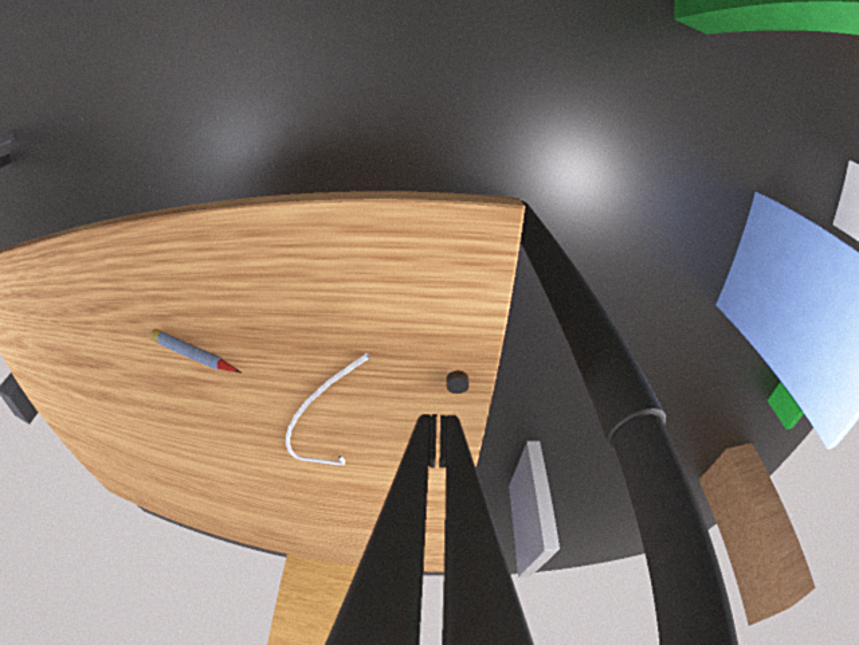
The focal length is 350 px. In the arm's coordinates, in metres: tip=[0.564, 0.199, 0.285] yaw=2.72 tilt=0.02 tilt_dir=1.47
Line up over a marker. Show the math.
Marker: at (191, 351)
Going straight down, the gripper lands at: (441, 229)
Offset right in the picture ≈ -0.292 m
Offset up in the picture ≈ -0.131 m
Picture right, in the arm's axes = (cos(yaw), sin(yaw)) = (cos(2.72), sin(2.72)) = (-0.912, 0.409)
Picture up, in the arm's axes = (-sin(yaw), cos(yaw)) = (-0.409, -0.912)
Move = offset right * picture right + offset up * picture up = -0.292 * (-0.912, 0.409) + (-0.131) * (-0.409, -0.912) = (0.320, 0.000) m
New position = tip + move = (0.564, 0.199) + (0.320, 0.000) = (0.884, 0.199) m
Length of the move = sqrt(0.320^2 + 0.000^2) = 0.320 m
Lined up to begin with (within 0.02 m)? 0.320 >= 0.02, so no
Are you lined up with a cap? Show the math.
Cap: at (457, 382)
Going straight down, the gripper lands at: (441, 229)
Offset right in the picture ≈ 0.019 m
Offset up in the picture ≈ -0.159 m
Picture right, in the arm's axes = (cos(yaw), sin(yaw)) = (cos(2.72), sin(2.72)) = (-0.912, 0.409)
Picture up, in the arm's axes = (-sin(yaw), cos(yaw)) = (-0.409, -0.912)
Move = offset right * picture right + offset up * picture up = 0.019 * (-0.912, 0.409) + (-0.159) * (-0.409, -0.912) = (0.048, 0.153) m
New position = tip + move = (0.564, 0.199) + (0.048, 0.153) = (0.612, 0.352) m
Length of the move = sqrt(0.048^2 + 0.153^2) = 0.160 m
Lined up (within 0.02 m)? 0.160 >= 0.02, so no
